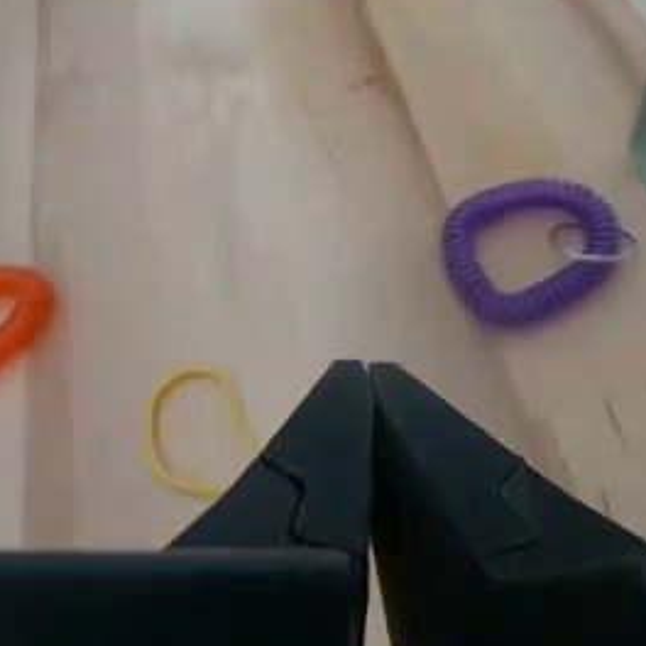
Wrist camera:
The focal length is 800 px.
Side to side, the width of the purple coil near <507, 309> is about 0.05 metres.
